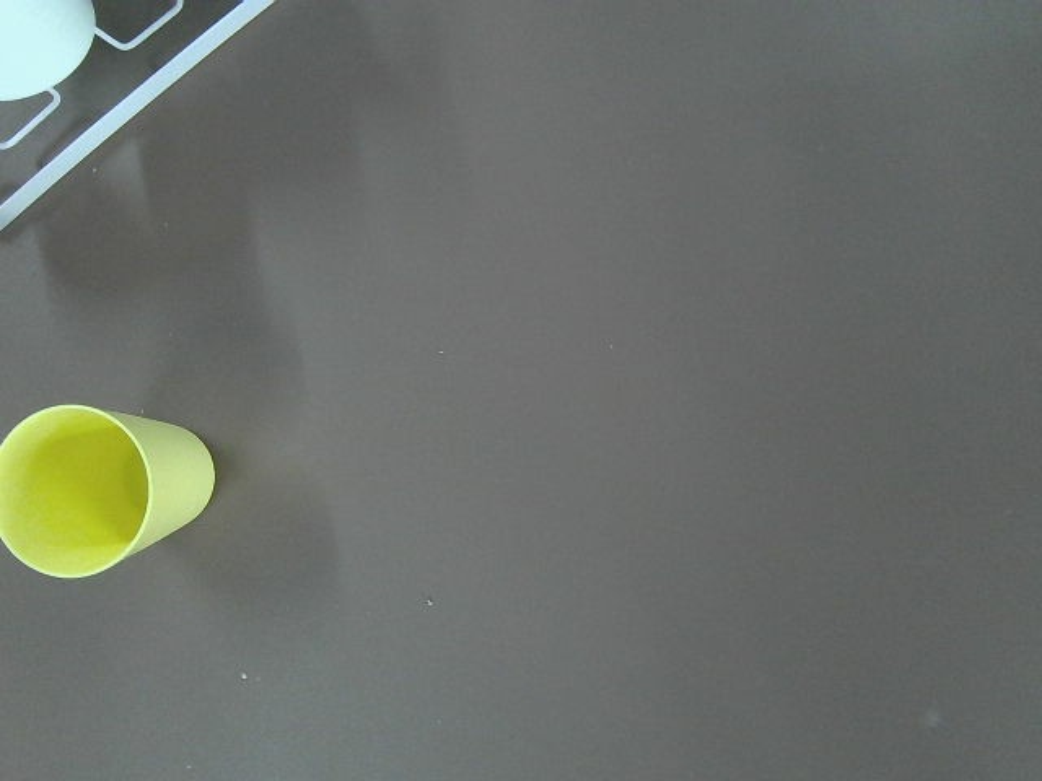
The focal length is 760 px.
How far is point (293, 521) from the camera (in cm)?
40.9
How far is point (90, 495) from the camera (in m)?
0.389
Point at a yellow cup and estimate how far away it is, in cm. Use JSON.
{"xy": [82, 490], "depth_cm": 38.5}
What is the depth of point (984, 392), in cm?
38.8
